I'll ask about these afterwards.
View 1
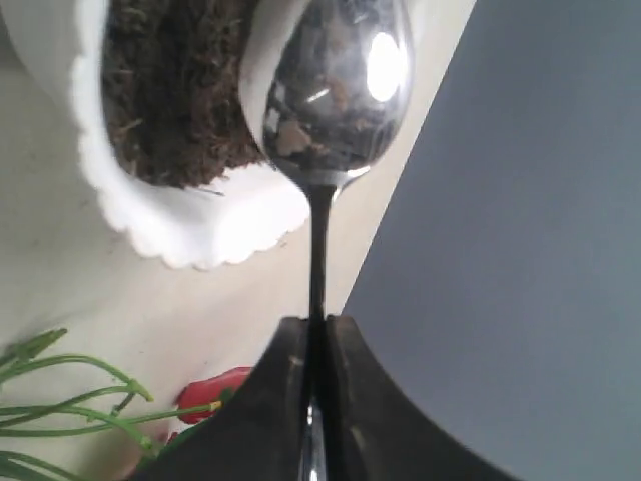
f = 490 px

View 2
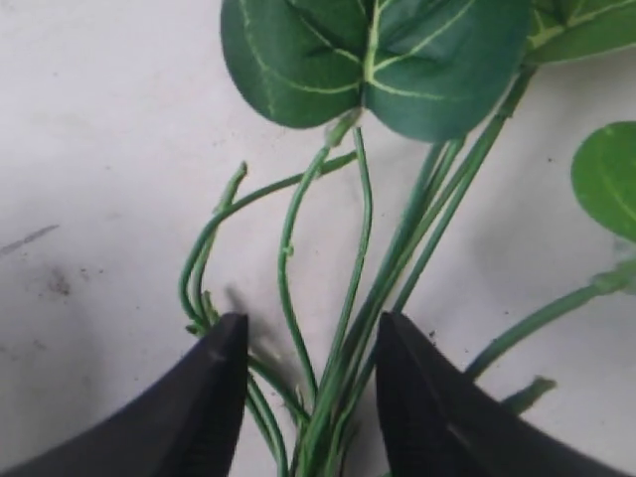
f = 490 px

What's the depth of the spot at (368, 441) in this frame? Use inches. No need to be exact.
about 7 inches
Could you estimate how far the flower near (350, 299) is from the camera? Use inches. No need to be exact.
about 7 inches
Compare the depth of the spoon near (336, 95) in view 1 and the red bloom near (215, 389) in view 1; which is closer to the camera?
the spoon
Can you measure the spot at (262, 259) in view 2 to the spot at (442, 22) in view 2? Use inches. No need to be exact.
about 4 inches
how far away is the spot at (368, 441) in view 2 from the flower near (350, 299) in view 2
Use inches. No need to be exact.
about 2 inches
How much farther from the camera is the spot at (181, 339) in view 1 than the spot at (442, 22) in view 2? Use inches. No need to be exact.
8 inches
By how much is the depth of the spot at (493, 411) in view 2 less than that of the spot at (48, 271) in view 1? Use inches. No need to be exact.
5 inches
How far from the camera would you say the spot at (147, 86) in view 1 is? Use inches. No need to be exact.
about 5 inches
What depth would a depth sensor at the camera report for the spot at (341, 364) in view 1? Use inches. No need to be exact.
about 4 inches
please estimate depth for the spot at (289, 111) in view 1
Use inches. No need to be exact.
about 4 inches
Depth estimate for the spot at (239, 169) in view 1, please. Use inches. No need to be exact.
about 6 inches
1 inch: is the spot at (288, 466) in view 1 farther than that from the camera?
yes
